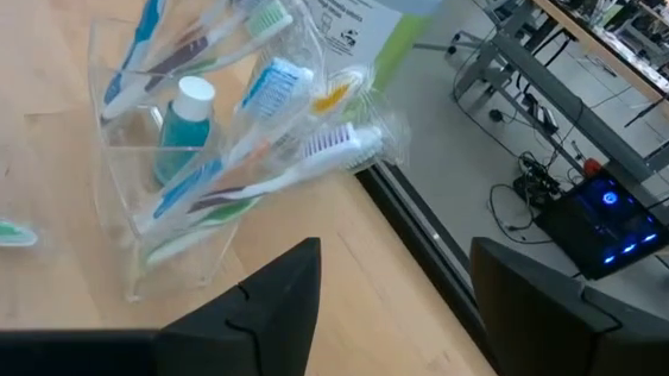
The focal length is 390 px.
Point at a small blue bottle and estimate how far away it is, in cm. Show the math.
Position in the image: (185, 129)
Endpoints: (162, 126), (207, 137)
Size in the image = √((207 − 162)² + (137 − 126)²) = 46 px
Actual size ≈ 3.0 cm
Distance from the camera = focal length × actual size / size in the image = 390 × 3.0 / 46 = 25.4 cm
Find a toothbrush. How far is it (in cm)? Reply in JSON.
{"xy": [157, 0], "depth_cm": 23.1}
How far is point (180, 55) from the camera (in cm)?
24.9
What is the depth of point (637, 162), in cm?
205.0
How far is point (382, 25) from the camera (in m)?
0.252
